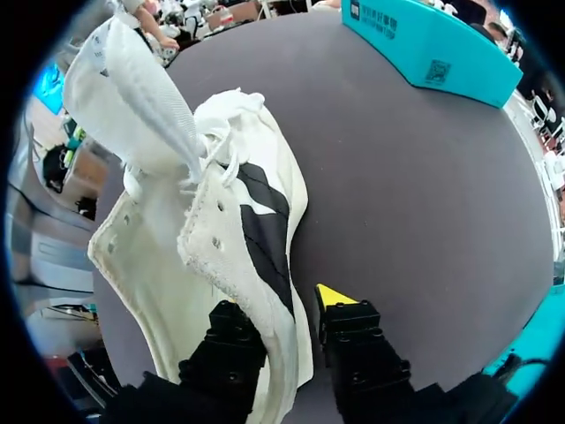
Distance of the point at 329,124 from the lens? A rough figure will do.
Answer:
18 centimetres
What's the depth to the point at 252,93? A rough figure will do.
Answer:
22 centimetres
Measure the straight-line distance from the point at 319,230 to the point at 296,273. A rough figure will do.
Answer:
4 centimetres
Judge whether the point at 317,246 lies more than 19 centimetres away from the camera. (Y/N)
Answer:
N
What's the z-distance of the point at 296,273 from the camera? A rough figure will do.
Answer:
15 centimetres
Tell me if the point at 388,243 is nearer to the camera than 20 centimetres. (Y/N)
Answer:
Y
